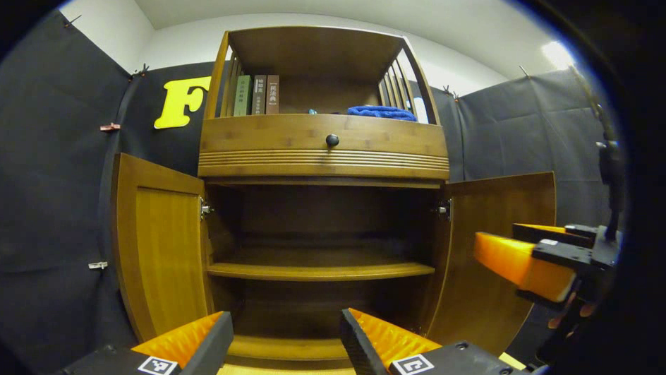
### What's the depth of the spot at <303, 277> in this frame? Report lengths in centimetres. No need to be exact. Answer in a sentence.
From the look of it, the spot at <303, 277> is 43 cm from the camera.

### How far into the scene is the blue cloth at <383, 112>, counting from the camera? Report lengths in centimetres. No need to be exact. Answer in a sentence.
The distance from the camera to the blue cloth at <383, 112> is 58 cm.

### The spot at <263, 298>: less than 30 cm from camera?
no

